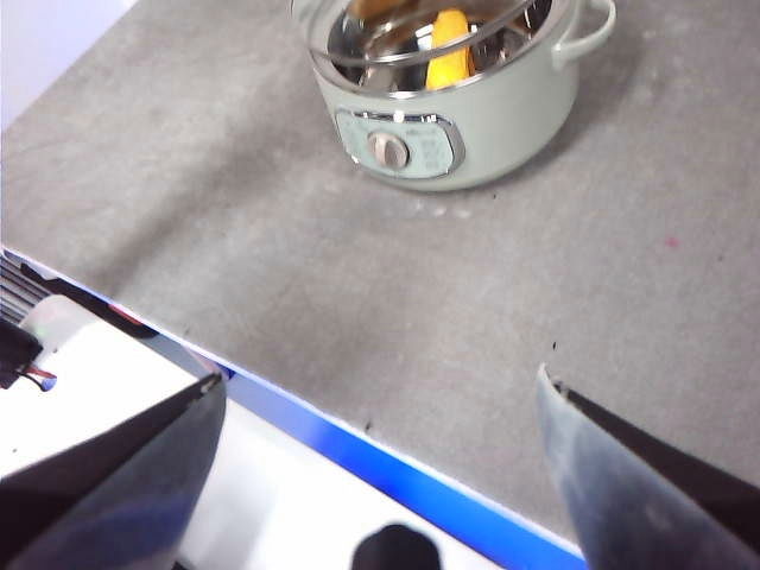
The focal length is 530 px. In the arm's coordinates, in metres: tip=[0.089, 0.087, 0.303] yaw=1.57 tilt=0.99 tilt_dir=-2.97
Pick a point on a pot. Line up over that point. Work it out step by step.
Pot: at (476, 131)
Where the gripper would land: (493, 567)
Offset right in the image ≈ 0.025 m (as if seen from straight overhead; perspective puts the point's pixel left of the landing spot)
Offset up in the image ≈ 0.309 m
Image right, in the arm's axes = (cos(yaw), sin(yaw)) = (cos(1.57), sin(1.57)) = (0.001, 1.000)
Image up, in the arm's axes = (-sin(yaw), cos(yaw)) = (-1.000, 0.001)
Move = offset right × image right + offset up × image up = 0.025 × (0.001, 1.000) + 0.309 × (-1.000, 0.001) = (-0.309, 0.025) m
New position = tip + move = (0.089, 0.087) + (-0.309, 0.025) = (-0.220, 0.112) m
Length of the move = √((-0.309)² + 0.025²) = 0.310 m
Lined up before moving (within 0.02 m)? 0.310 ≥ 0.02, so no
